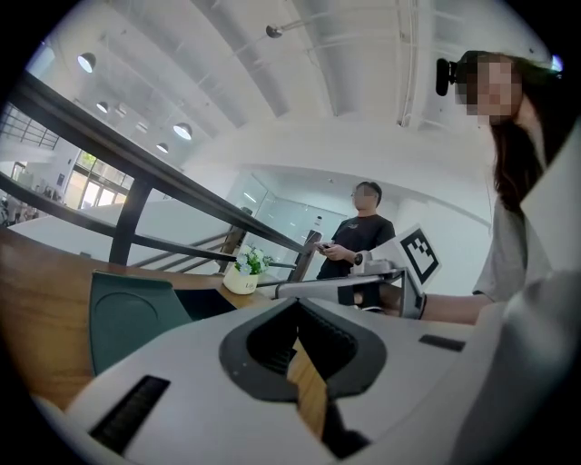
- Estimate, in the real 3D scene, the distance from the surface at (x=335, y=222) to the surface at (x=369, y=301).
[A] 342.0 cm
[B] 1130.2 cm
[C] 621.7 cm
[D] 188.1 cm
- A
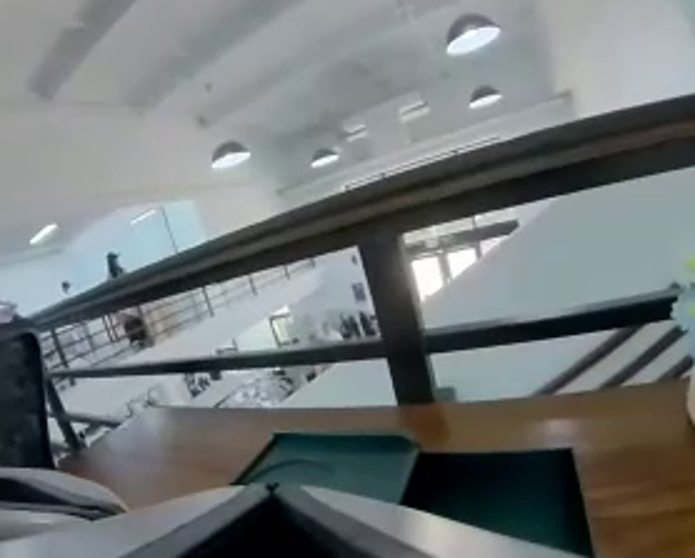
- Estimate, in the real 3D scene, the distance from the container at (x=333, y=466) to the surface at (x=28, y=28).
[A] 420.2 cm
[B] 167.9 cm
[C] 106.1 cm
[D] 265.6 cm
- A
